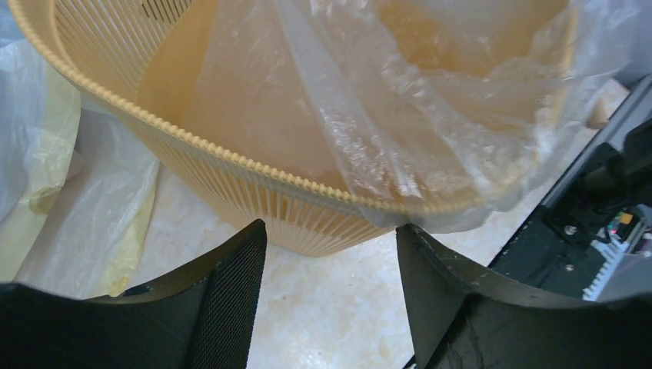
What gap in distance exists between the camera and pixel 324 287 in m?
0.395

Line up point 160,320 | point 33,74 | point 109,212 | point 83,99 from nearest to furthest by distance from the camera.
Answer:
point 160,320
point 33,74
point 83,99
point 109,212

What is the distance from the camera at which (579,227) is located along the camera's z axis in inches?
18.40

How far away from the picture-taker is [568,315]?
0.141 feet

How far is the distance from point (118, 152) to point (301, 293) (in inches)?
10.51

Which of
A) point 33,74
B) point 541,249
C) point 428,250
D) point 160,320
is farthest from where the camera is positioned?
point 541,249

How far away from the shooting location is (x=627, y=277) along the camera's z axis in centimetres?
46.4

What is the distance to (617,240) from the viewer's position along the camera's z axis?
481 millimetres

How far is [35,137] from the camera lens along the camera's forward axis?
0.287 metres

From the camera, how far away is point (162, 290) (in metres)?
0.071

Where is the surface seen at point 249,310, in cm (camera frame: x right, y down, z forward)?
(-3.1, 4.7, 12.4)

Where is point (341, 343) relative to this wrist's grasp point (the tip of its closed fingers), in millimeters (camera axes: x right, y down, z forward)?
(12, 162, 228)

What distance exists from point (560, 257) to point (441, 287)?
46.7 cm

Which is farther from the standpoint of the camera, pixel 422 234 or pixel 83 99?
pixel 83 99

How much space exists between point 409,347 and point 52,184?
1.333 ft

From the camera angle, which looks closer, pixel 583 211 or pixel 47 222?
pixel 47 222

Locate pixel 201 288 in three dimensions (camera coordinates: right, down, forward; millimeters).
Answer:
(-31, 25, 79)

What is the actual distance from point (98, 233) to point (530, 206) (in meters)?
0.557

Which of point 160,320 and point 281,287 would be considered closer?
point 160,320

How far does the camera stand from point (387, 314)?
0.396m

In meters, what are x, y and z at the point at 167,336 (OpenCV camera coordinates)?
(-0.031, 0.029, 0.063)

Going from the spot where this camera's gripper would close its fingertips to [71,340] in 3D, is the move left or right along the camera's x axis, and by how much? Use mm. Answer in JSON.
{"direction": "left", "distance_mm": 35}

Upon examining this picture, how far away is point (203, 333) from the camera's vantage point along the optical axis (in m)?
0.080

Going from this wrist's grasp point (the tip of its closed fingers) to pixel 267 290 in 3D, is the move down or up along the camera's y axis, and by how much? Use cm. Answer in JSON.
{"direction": "down", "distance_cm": 10.4}

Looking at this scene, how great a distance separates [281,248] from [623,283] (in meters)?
0.477

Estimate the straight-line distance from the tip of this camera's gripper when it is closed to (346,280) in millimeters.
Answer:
271

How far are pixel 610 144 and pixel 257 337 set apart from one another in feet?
2.025
